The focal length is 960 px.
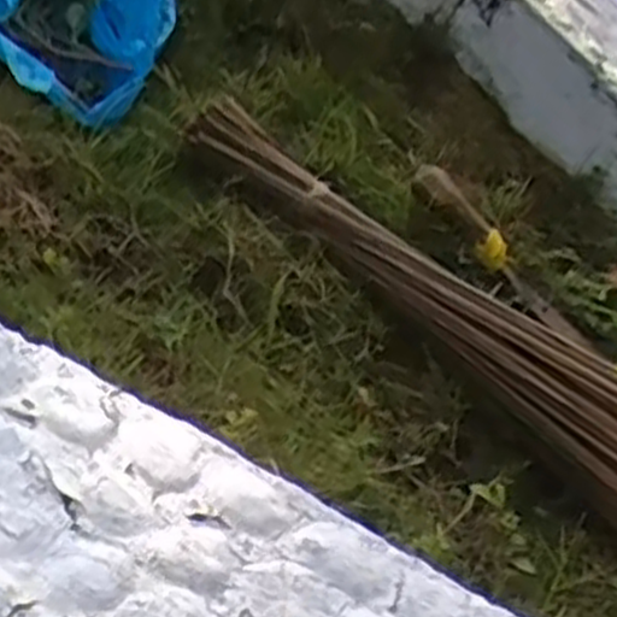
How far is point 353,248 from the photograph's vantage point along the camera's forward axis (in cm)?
66.9

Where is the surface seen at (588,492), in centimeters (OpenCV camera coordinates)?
(19.5, 12.8, 65.7)

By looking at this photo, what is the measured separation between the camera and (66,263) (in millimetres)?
576

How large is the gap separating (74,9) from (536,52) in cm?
41.7

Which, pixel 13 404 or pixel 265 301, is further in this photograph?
pixel 265 301

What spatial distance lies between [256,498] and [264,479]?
0.02m

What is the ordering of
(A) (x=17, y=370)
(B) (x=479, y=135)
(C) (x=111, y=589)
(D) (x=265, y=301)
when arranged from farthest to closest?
(B) (x=479, y=135)
(D) (x=265, y=301)
(A) (x=17, y=370)
(C) (x=111, y=589)

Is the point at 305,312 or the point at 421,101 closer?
the point at 305,312

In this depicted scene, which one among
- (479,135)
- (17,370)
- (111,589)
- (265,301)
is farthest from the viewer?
(479,135)

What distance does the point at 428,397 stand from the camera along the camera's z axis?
666 millimetres

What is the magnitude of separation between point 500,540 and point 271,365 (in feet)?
0.61

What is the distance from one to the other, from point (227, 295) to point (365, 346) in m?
0.10

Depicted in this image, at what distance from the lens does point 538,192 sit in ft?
2.91

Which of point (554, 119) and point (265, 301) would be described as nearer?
point (265, 301)

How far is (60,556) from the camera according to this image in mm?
372

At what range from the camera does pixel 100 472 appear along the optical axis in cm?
40.0

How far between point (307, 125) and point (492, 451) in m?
0.30

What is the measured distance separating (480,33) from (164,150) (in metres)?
0.38

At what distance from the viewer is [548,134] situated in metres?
0.91

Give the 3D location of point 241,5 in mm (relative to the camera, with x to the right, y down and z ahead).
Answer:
(-56, -256, 838)

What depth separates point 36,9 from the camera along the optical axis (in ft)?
2.38

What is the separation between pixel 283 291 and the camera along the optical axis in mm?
634

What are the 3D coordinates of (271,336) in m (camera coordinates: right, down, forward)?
(-0.023, 0.019, 0.622)
